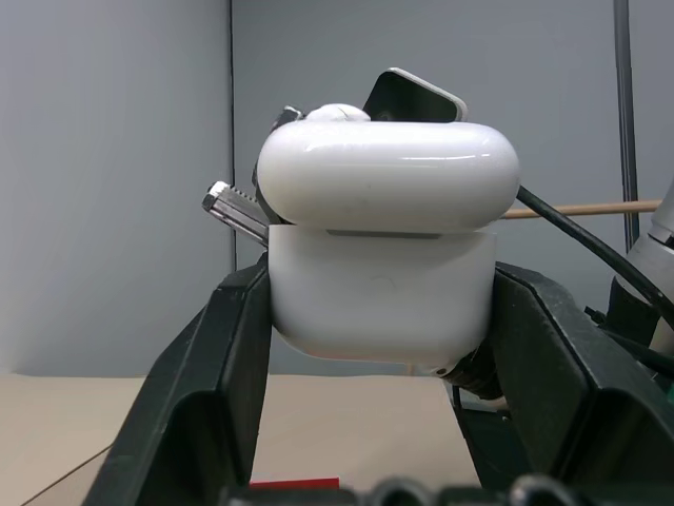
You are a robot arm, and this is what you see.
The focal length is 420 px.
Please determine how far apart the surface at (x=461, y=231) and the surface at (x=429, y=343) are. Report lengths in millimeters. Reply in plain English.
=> distance from the surface at (x=461, y=231) to the surface at (x=429, y=343) is roughly 24 mm
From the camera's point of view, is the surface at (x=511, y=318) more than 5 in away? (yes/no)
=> no
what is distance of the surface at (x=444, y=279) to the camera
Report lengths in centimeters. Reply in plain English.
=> The camera sees the surface at (x=444, y=279) at a depth of 8.5 cm.
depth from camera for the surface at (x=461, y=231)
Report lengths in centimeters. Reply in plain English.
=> The surface at (x=461, y=231) appears at a camera distance of 8.0 cm.
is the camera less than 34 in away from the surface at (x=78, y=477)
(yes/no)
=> yes
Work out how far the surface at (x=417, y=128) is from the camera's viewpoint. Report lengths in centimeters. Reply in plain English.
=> From the viewpoint of this photo, the surface at (x=417, y=128) is 7.5 cm away.
